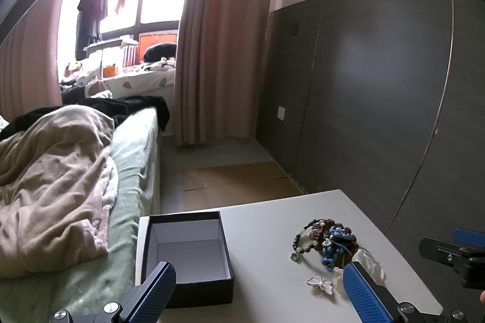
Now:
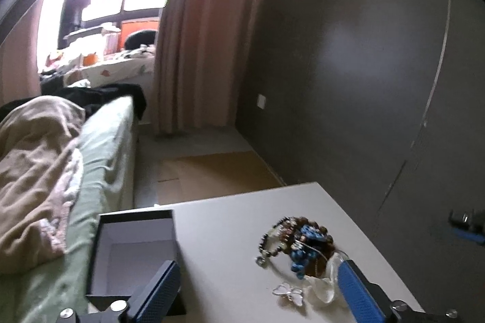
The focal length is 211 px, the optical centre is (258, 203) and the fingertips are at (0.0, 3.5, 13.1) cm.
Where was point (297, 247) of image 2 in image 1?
[327, 243]
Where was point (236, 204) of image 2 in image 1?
[269, 208]
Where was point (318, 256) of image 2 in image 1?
[345, 252]
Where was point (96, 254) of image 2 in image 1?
[148, 251]
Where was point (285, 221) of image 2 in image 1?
[315, 223]
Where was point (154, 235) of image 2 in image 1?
[201, 235]
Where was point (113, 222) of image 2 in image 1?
[161, 223]
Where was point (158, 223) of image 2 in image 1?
[205, 223]
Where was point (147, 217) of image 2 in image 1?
[193, 218]
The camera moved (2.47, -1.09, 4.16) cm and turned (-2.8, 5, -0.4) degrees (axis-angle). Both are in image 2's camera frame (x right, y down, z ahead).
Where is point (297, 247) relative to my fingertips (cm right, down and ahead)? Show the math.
In image 1: (327, 243)
Lens distortion: too large to triangulate
Depth by eye ≈ 26.2 cm
Right of the camera ≈ 5.0 cm
Down from the camera ≈ 5.6 cm
Offset = (right, down, depth) − fingertips = (5.0, 5.6, 26.2) − (0.0, 3.5, 13.1) = (5.0, 2.1, 13.1) cm
Between the fingers? no
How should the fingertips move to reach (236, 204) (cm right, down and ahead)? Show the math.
In image 1: (269, 208)
Lens distortion: small
With the camera's turn undone = (269, 208) rotated by (2.8, -5, 0.4) degrees = (251, 198)
Disparity in x = 251 − 236 = 15 px
Pixels from centre = 251 − 258 = -7 px
Depth = (focal length × move right − pixels from centre × move ahead) / disparity = (211 × 2.47 − (-7) × 4.16) / 15 = (521.17 − (-29.12)) / 15 = 550.29 / 15 = 36.7 cm
Right of the camera = (x − centre x) × depth / focal length = (236 − 258) × 36.7 / 211 = -3.8 cm
Down from the camera = (y − centre y) × depth / focal length = (204 − 203) × 36.7 / 211 = 0.2 cm
Offset = (right, down, depth) − fingertips = (-3.8, 0.2, 36.7) − (0.0, 3.5, 13.1) = (-3.8, -3.3, 23.6) cm
Between the fingers? no
